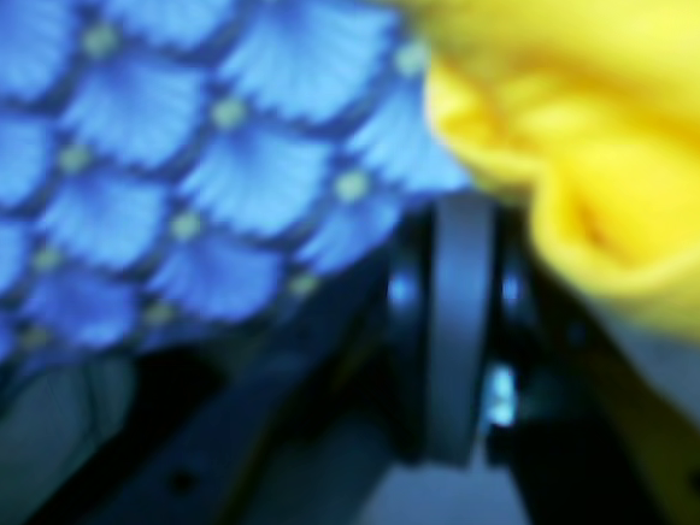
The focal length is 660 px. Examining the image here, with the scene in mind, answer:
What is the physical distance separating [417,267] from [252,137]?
0.176ft

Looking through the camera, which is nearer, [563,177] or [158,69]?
[563,177]

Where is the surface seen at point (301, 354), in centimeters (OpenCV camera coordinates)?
(-0.6, 1.2, 8.4)

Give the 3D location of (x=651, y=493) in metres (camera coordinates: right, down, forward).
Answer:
(0.029, 0.022, 0.059)

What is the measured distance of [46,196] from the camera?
0.159 meters

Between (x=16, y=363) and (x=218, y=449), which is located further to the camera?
(x=16, y=363)

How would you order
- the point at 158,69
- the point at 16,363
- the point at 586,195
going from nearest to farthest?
the point at 586,195 < the point at 158,69 < the point at 16,363

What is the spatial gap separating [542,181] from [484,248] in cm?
1.6

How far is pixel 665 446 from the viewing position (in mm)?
64

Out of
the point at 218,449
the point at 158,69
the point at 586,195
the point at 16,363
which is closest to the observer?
the point at 218,449

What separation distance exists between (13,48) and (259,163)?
5.5cm

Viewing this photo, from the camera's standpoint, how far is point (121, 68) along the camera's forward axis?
0.454ft

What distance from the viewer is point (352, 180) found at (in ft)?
0.437

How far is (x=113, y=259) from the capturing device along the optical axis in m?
0.160

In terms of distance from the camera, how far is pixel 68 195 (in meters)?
0.157

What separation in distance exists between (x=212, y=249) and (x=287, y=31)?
51mm

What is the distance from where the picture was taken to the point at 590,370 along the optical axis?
3.03 inches

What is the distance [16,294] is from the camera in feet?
0.576

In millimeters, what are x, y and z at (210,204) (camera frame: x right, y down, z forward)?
(-29, -12, 145)

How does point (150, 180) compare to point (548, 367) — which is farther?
point (150, 180)

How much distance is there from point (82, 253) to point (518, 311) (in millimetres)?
111

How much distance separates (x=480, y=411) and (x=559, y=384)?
0.025 meters

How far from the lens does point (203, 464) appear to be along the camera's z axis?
69 mm
